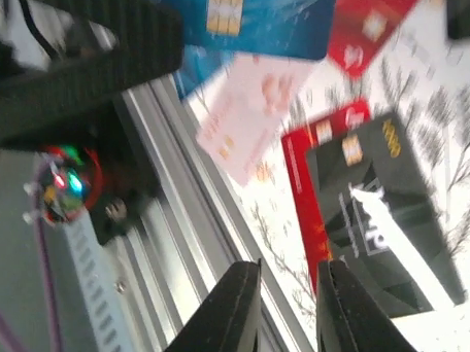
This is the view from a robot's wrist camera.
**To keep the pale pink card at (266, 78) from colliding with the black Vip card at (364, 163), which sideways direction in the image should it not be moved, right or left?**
right

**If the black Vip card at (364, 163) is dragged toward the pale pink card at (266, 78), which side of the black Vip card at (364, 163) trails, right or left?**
right

